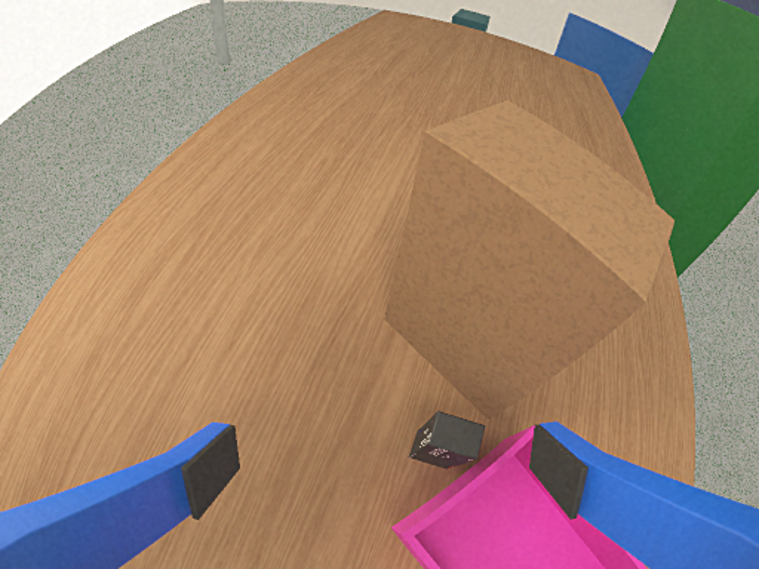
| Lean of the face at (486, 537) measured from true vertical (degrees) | 90 |
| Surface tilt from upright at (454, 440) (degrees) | 89 |
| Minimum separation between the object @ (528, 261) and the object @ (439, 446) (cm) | 2.6 |
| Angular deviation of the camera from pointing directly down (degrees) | 34 |
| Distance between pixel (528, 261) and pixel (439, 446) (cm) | 8.7 |
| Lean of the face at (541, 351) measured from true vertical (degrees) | 0 |
